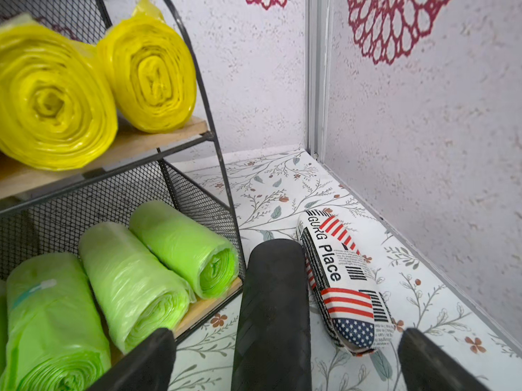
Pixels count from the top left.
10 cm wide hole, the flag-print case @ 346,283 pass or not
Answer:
Yes.
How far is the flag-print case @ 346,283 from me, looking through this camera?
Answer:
21.7 cm.
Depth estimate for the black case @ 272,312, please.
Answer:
19.2 cm.
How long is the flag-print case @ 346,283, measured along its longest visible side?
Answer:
15.3 cm.
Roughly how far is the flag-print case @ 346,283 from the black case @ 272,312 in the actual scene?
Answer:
7.2 cm.
